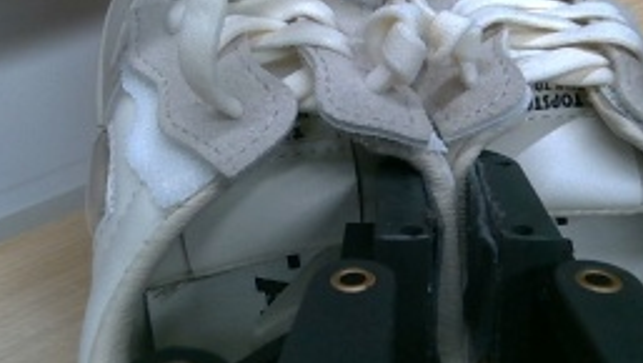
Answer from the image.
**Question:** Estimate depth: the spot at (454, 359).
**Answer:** roughly 8.8 centimeters

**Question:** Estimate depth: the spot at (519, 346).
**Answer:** roughly 7.5 centimeters

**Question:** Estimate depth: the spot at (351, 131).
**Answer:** roughly 8.8 centimeters

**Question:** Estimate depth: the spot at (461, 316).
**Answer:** roughly 9.0 centimeters

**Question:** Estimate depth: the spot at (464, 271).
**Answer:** roughly 9.0 centimeters

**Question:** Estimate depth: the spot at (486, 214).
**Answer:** roughly 8.3 centimeters

